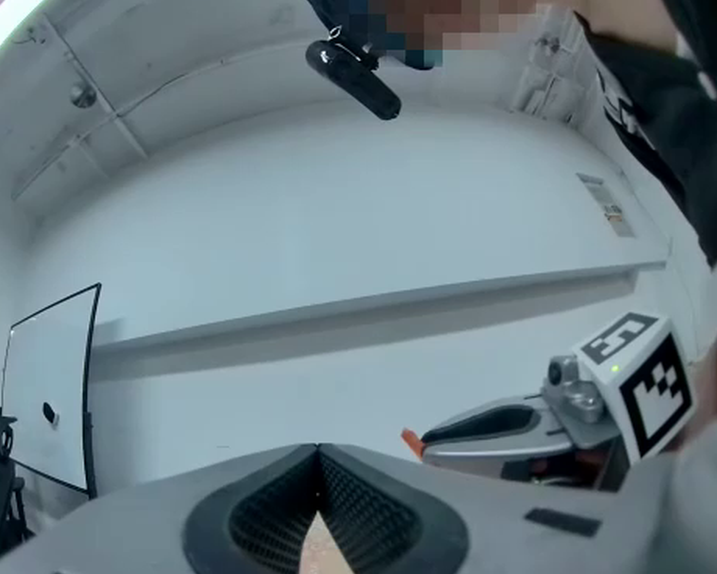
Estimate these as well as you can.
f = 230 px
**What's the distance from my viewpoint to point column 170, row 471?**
62.1 cm

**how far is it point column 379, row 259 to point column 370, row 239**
10.0 cm

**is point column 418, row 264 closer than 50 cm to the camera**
No

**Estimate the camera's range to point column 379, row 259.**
91.9 cm

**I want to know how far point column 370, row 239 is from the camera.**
95.9 cm

